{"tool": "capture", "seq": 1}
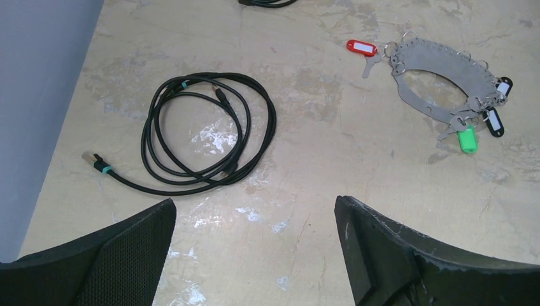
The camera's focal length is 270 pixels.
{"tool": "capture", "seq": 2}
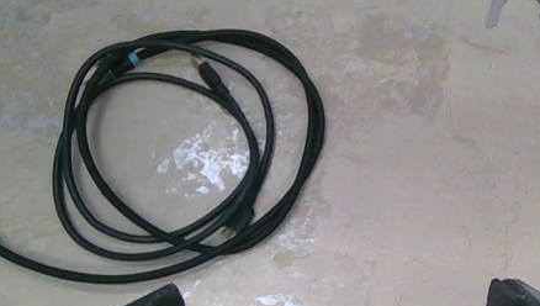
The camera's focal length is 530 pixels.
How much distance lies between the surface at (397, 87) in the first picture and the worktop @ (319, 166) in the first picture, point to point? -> 7.0 in or so.
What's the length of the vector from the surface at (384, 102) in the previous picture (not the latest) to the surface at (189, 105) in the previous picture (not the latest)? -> Straight line: 11.5 in.
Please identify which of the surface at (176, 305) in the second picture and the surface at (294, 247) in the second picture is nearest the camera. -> That would be the surface at (176, 305) in the second picture.
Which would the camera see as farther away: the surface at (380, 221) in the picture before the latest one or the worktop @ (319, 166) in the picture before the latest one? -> The worktop @ (319, 166) in the picture before the latest one sits farther back.
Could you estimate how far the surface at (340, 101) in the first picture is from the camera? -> 16.2 in or so.
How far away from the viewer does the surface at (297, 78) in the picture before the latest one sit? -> It's 16.5 in away.
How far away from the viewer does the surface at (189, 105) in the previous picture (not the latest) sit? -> 15.8 in.
